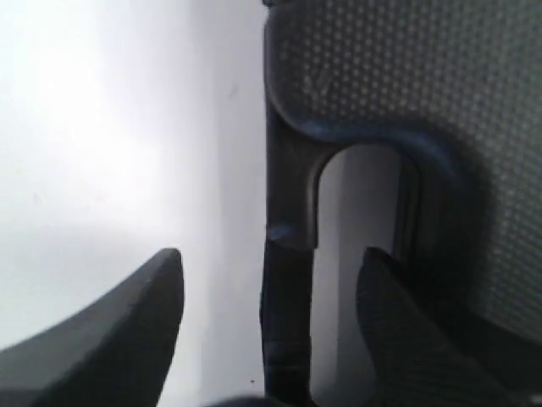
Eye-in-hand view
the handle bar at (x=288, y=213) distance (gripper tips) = 2.7 centimetres
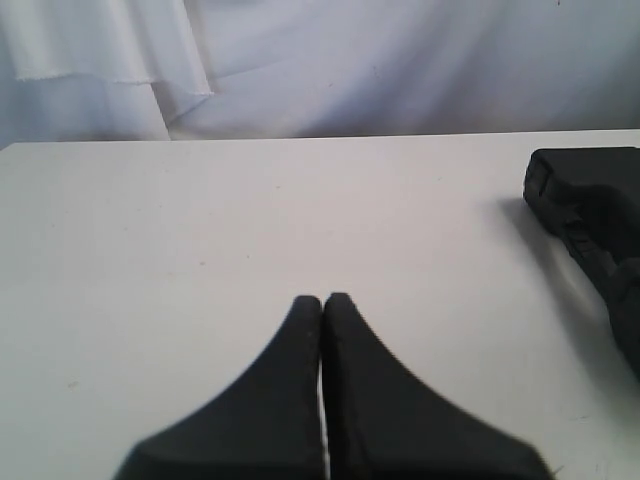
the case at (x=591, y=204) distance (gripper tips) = 39.0 centimetres
